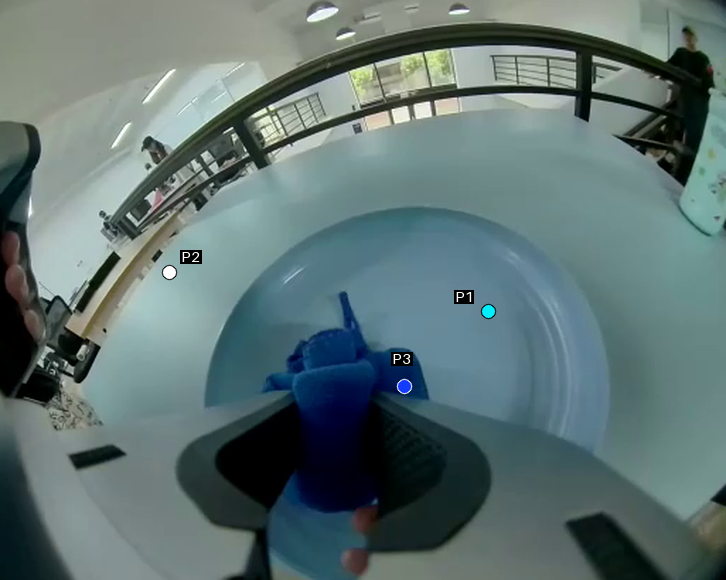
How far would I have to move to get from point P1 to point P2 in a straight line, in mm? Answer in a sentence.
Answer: The segment joining point P1 and point P2 has a length of 558 millimeters.
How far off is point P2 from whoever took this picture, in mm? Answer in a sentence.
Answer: From where the picture was taken, point P2 is about 354 millimeters away.
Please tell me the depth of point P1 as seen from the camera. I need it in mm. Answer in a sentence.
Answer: The picture puts point P1 at a depth of 136 millimeters.
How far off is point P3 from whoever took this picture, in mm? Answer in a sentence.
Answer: Point P3 lies at roughly 109 millimeters from the camera.
